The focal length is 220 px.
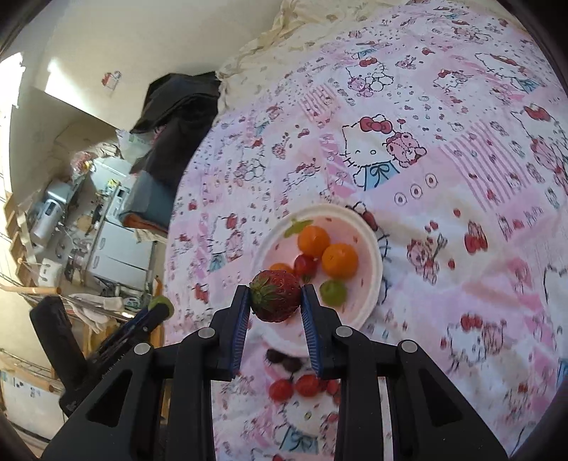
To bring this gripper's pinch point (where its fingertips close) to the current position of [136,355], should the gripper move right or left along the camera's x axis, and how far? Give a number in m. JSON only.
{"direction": "left", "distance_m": 0.051}

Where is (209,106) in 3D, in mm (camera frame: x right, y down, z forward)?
(-342, -676, 968)

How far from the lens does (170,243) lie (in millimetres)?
515

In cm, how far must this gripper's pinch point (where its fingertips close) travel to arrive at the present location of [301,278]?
15.7

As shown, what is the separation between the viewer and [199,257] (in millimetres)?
446

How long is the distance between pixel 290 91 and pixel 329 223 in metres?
0.434

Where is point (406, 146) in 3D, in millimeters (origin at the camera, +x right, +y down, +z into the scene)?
(167, -114, 226)

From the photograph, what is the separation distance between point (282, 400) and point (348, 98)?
492 mm

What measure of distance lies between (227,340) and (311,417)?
0.213 meters

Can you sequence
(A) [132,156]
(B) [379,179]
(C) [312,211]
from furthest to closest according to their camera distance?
(A) [132,156]
(C) [312,211]
(B) [379,179]

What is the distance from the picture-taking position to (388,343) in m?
0.182

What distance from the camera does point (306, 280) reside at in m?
0.282

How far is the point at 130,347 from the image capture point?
0.141 metres

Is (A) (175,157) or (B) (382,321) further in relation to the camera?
(A) (175,157)

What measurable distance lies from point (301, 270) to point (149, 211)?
0.502 m

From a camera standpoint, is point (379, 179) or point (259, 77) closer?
point (379, 179)

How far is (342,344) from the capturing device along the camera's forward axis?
71mm

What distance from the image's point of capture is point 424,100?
8.58 inches

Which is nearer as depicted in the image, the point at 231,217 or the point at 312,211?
the point at 312,211

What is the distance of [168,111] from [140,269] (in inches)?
79.74

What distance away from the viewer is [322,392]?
0.204 m

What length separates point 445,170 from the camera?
17.9 centimetres

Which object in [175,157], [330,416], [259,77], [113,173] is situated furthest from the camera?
[113,173]

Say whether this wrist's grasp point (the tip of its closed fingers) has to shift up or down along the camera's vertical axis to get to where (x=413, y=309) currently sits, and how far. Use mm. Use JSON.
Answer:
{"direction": "down", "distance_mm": 35}

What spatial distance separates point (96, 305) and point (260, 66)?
1766 mm

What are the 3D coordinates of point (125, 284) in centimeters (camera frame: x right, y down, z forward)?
(-171.1, 55.4, 204.2)

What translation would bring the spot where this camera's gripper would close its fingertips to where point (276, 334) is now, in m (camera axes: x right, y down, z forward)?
(0.000, 0.093, 0.140)
